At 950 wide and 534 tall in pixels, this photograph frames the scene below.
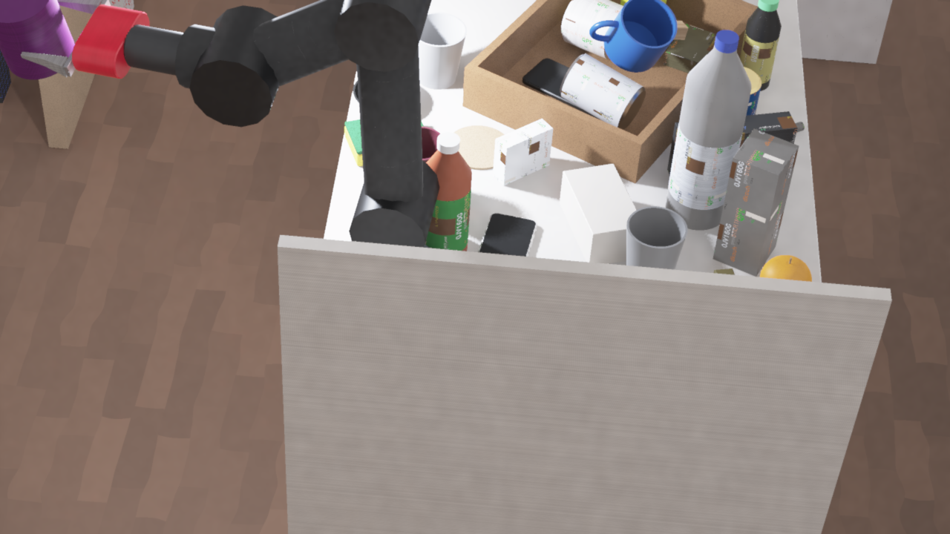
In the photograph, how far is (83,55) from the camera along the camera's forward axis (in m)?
2.190

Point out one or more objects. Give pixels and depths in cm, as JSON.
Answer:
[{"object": "bottle", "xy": [450, 196], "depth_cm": 241.2}, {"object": "can", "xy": [602, 91], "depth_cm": 266.8}]

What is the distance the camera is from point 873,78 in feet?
13.988

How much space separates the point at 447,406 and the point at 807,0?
2213 millimetres

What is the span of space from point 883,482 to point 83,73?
1939 mm

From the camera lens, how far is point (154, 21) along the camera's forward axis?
4283 millimetres

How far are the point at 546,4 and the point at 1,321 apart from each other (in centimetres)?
138.6

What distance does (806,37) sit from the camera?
4260 mm

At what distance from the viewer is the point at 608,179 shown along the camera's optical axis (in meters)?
2.546

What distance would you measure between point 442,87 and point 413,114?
551 millimetres

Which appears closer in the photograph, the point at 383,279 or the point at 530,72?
the point at 383,279

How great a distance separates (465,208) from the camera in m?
2.446

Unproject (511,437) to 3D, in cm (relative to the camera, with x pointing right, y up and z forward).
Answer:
(4.7, -21.9, 231.6)

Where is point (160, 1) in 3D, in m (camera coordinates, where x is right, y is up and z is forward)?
(-0.753, 0.636, 4.338)

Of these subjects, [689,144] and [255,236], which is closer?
[689,144]

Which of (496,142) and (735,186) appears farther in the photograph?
(496,142)

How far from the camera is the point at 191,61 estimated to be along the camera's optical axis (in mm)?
2152

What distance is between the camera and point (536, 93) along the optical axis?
2656 mm
